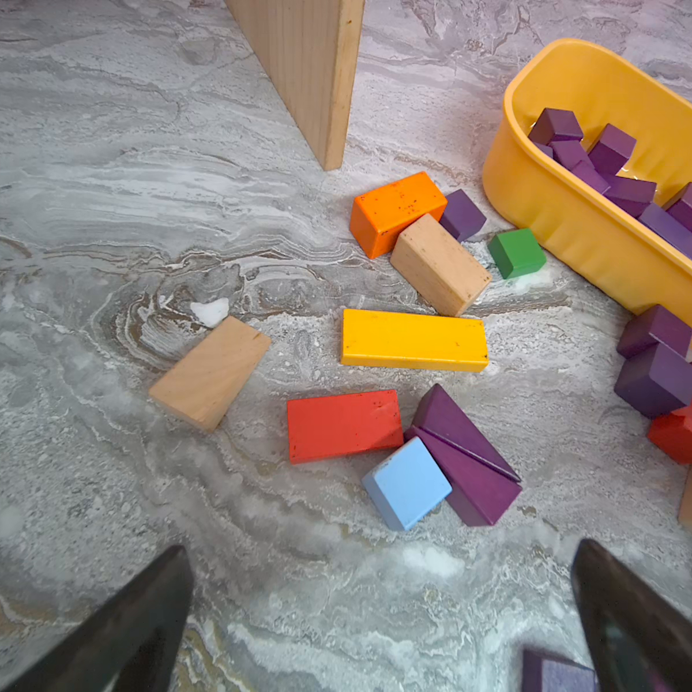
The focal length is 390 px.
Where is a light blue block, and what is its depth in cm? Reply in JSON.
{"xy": [405, 484], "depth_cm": 18.6}
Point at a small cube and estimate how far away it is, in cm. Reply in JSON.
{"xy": [516, 251], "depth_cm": 28.0}
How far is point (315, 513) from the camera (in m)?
0.199
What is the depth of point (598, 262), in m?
0.277
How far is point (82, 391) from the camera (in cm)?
19.8
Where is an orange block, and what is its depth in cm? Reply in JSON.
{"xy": [390, 207], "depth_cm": 25.2}
